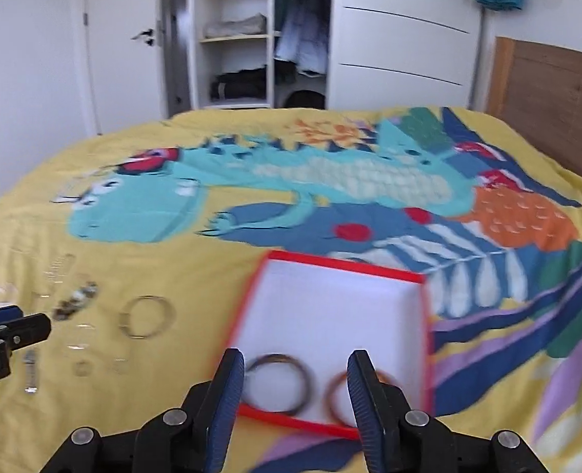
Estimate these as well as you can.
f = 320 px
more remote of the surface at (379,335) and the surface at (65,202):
surface at (65,202)
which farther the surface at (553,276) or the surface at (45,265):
surface at (45,265)
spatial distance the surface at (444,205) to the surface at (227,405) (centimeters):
61.3
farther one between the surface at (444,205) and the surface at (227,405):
surface at (444,205)
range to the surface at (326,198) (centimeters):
59.9
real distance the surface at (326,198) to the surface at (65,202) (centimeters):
62.0
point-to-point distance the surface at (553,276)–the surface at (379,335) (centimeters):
30.8
